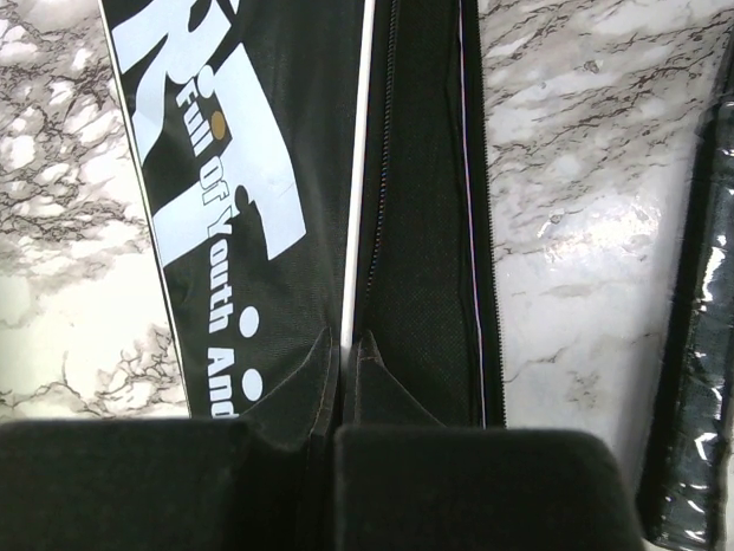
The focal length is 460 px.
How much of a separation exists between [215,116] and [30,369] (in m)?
0.191

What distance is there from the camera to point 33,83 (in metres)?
0.293

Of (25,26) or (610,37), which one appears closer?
(610,37)

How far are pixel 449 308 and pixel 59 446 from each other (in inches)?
5.98

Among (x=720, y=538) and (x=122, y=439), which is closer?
(x=122, y=439)

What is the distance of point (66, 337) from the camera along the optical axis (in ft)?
0.865

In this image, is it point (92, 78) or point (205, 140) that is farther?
point (92, 78)

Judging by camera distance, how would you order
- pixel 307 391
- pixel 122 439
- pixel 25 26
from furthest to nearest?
pixel 25 26 > pixel 307 391 > pixel 122 439

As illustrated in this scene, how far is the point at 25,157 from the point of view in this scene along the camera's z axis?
0.944ft

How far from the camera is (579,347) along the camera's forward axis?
0.192 metres

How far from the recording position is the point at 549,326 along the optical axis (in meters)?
0.197

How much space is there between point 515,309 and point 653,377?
0.060m

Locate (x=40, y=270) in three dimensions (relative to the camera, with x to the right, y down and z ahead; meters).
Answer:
(-0.194, -0.003, 0.274)

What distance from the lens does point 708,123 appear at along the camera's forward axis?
6.82 inches

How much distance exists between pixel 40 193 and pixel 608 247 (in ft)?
1.035

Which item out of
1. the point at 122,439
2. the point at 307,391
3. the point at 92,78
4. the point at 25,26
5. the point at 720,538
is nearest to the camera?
the point at 122,439

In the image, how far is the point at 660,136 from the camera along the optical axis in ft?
0.634

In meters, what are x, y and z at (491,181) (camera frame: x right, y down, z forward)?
(0.056, -0.043, 0.210)

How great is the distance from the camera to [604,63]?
0.203 meters

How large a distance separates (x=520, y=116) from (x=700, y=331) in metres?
0.115

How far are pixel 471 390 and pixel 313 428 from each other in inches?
4.36

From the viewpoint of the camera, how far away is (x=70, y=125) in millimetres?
281

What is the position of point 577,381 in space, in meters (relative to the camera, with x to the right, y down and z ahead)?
(0.088, 0.044, 0.191)
